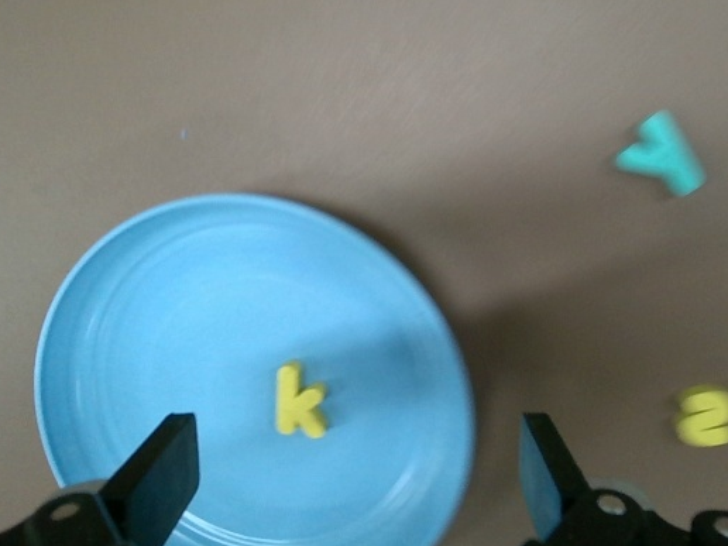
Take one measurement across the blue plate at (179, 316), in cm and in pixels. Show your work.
True size ≈ 19.3 cm
Edges: (35, 372), (464, 372)
Size in the image = 464 - 35 = 429 px
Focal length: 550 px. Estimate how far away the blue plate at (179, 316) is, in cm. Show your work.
Depth = focal length · true size / size in the image = 550 · 19.3 / 429 = 24.7 cm
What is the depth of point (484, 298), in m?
0.24
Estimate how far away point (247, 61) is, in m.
0.24
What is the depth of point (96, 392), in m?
0.26
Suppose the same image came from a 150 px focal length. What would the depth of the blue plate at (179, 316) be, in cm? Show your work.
Depth = focal length · true size / size in the image = 150 · 19.3 / 429 = 6.7 cm
